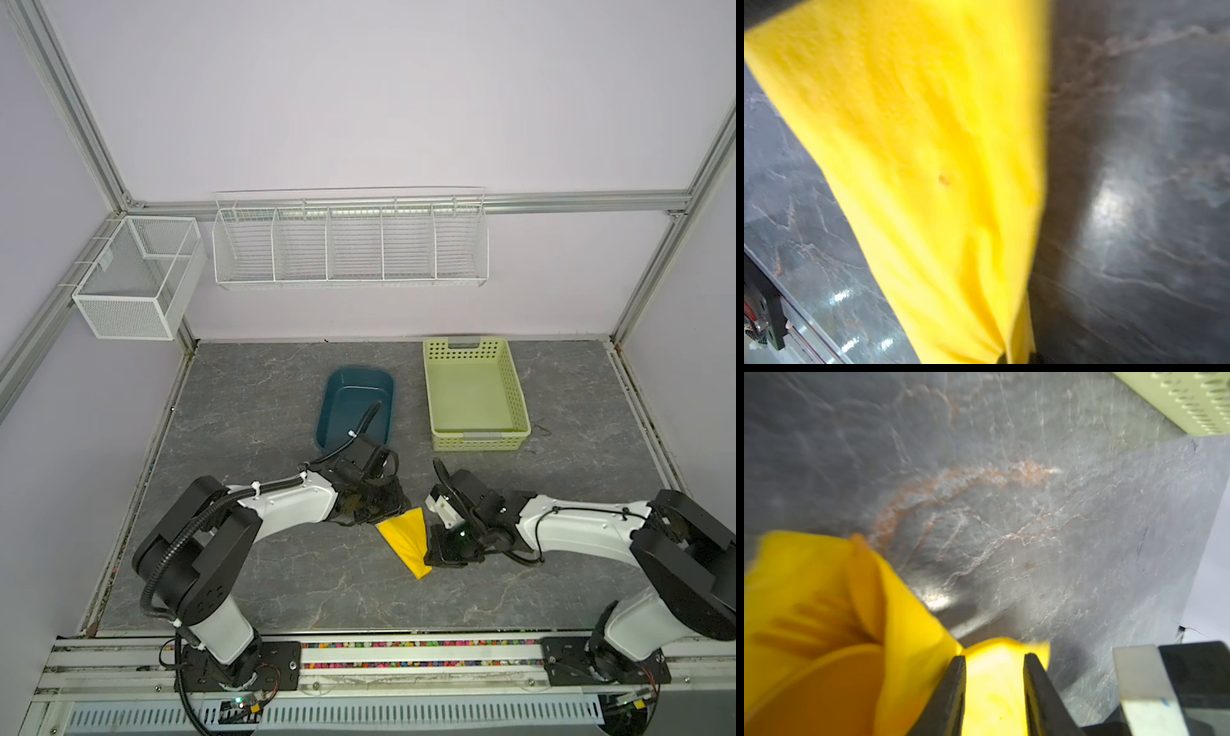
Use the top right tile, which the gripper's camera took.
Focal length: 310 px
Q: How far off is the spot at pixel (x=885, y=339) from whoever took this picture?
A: I'd estimate 16.1cm.
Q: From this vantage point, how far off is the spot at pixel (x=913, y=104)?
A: The camera is 7.8cm from the spot at pixel (x=913, y=104).
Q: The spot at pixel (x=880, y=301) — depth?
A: Roughly 15.1cm.
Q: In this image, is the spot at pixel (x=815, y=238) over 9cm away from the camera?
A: Yes
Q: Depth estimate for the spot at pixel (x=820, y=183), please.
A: That's 15.4cm.
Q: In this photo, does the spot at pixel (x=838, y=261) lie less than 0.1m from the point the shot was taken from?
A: No
